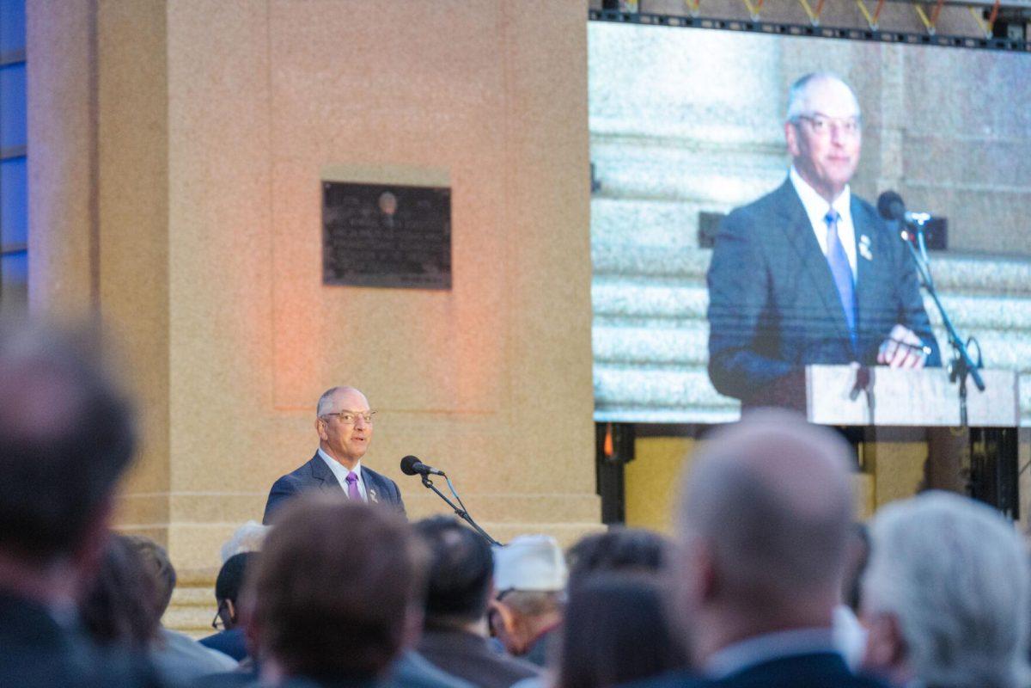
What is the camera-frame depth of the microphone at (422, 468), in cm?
1354.9
